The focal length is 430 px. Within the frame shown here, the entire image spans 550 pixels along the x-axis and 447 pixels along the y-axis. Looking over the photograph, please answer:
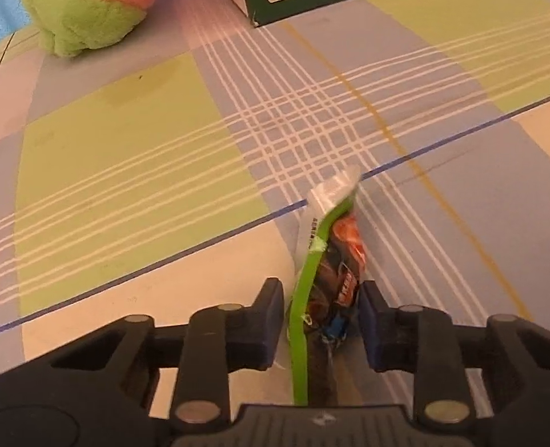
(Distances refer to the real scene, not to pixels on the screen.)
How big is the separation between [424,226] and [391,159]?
4.4 cm

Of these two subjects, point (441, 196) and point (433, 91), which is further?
point (433, 91)

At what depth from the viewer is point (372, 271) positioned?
0.596ft

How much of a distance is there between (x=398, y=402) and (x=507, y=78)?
0.686 ft

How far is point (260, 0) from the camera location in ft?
0.971

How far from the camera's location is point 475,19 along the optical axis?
0.900 feet

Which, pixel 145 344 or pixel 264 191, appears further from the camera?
pixel 264 191

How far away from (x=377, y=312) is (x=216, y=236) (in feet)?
0.364

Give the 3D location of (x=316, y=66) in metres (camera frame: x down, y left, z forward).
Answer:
(-0.103, -0.026, 0.268)

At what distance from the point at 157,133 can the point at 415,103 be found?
0.159 m

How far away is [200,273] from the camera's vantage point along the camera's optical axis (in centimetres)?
19.7

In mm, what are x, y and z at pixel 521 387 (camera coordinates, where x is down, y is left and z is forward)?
(31, -43, 64)

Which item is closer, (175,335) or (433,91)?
(175,335)

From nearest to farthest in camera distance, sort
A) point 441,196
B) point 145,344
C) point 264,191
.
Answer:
point 145,344 < point 441,196 < point 264,191

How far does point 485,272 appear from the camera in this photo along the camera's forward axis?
0.555 feet

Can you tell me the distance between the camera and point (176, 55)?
0.309m

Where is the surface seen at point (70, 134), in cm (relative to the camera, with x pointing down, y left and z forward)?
(-6.0, 14.9, 27.9)

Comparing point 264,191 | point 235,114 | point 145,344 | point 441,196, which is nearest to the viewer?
point 145,344

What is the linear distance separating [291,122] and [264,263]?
0.298 feet

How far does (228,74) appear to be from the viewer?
0.281 meters

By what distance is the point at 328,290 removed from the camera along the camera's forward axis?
0.152 meters

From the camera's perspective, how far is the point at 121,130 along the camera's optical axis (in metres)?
0.268

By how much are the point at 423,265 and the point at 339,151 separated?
0.257 feet
